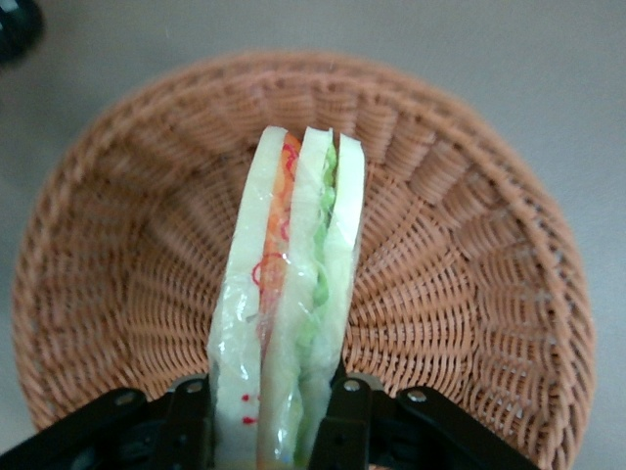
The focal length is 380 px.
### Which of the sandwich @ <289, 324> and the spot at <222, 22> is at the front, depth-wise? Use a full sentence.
The nearer to the camera, of the sandwich @ <289, 324> and the spot at <222, 22>, is the sandwich @ <289, 324>.

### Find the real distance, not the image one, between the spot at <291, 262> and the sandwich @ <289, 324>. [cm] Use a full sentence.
Between the spot at <291, 262> and the sandwich @ <289, 324>, the distance is 2.1 cm.

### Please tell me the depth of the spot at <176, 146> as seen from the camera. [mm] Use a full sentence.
The camera sees the spot at <176, 146> at a depth of 201 mm.

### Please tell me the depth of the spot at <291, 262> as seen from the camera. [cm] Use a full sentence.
The camera is separated from the spot at <291, 262> by 13.1 cm.

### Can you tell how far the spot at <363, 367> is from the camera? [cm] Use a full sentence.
The distance between the lens and the spot at <363, 367> is 22.3 cm.

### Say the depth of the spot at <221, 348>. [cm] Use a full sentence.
The distance from the camera to the spot at <221, 348> is 11.8 cm.

